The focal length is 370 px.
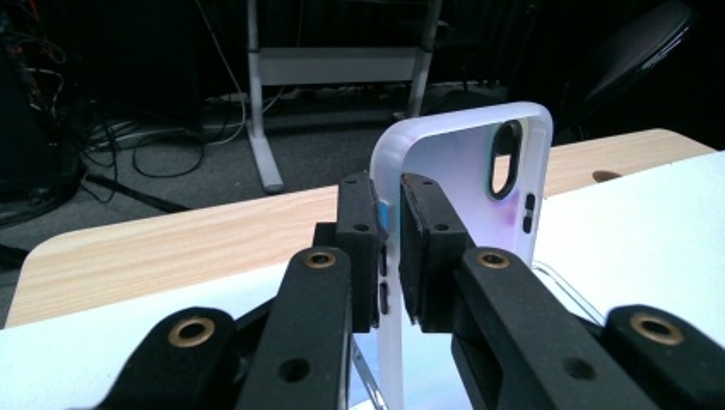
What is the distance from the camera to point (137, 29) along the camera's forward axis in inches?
48.37

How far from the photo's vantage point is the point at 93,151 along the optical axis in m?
1.417

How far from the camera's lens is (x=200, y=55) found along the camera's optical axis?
158.6 cm

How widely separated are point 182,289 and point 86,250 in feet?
0.317

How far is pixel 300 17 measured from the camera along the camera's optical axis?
5.407 feet

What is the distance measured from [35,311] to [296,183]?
1.210m

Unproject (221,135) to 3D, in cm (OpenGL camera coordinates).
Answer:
(-61.5, 30.4, -162.0)

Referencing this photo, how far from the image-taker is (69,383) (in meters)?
0.172

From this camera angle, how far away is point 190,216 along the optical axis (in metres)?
0.298

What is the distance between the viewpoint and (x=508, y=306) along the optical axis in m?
0.062

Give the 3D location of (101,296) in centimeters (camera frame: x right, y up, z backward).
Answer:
(-16.4, -5.8, -23.2)

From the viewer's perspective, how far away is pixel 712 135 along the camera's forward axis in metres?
0.919

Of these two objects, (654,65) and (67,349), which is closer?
(67,349)

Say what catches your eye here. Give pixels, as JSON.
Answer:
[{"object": "case", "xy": [465, 171]}]

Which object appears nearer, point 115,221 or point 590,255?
point 590,255

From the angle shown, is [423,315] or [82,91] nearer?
[423,315]

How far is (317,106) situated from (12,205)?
1289 millimetres

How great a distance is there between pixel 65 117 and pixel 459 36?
1.706 m
